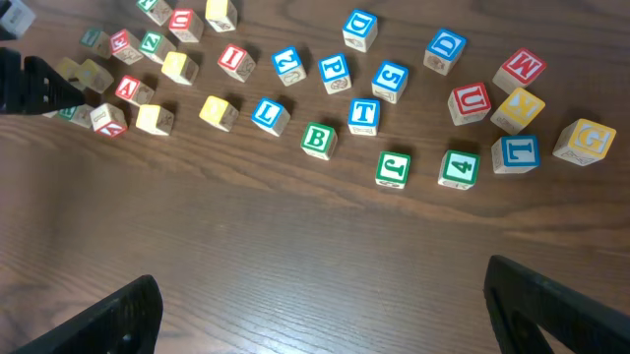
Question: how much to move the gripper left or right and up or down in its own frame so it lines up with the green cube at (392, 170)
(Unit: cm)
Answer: 7.9 centimeters to the right; 5.7 centimeters down.

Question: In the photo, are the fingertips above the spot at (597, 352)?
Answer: Yes.

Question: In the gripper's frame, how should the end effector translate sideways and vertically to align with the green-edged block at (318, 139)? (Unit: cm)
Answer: 0.5 centimeters to the right; 3.6 centimeters down.

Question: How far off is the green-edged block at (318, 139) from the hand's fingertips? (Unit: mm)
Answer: 259 millimeters.

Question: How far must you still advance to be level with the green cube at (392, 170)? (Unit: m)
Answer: 0.221 meters.

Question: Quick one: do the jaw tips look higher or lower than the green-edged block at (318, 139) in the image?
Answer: Lower.

